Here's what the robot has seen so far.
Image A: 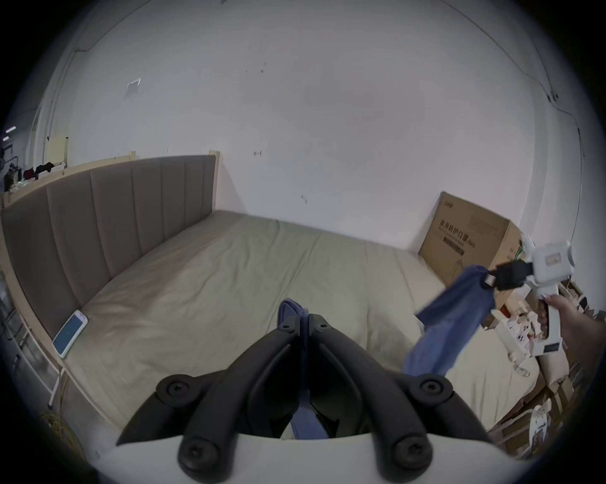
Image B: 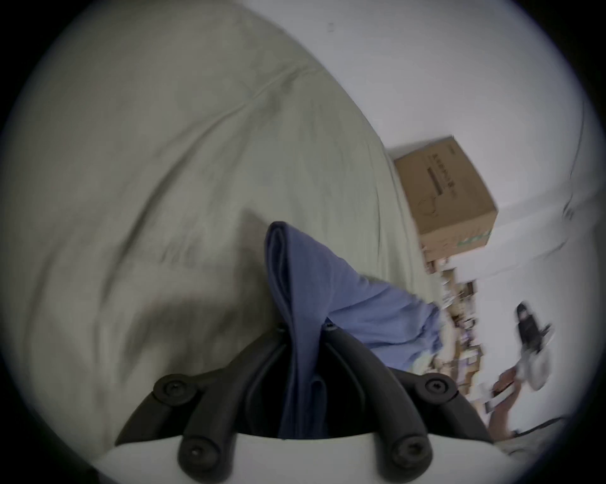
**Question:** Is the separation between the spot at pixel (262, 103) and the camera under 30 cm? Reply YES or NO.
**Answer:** YES.

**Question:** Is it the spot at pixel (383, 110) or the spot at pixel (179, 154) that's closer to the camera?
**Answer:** The closer one is the spot at pixel (179, 154).

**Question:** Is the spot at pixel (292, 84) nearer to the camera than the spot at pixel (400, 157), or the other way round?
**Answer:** The closer one is the spot at pixel (292, 84).

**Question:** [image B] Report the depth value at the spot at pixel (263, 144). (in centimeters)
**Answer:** The depth is 12.4 cm.

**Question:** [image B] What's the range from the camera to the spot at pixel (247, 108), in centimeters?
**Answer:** Around 11.9 cm.

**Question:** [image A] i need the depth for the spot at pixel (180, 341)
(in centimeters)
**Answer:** About 30.7 cm from the camera.

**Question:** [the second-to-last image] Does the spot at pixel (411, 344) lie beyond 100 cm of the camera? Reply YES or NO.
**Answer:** NO.

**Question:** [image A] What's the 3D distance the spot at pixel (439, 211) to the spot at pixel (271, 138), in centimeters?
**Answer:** Straight line: 122.3 cm.

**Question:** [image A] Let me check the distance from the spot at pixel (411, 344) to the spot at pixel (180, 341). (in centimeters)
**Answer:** Straight line: 62.9 cm.

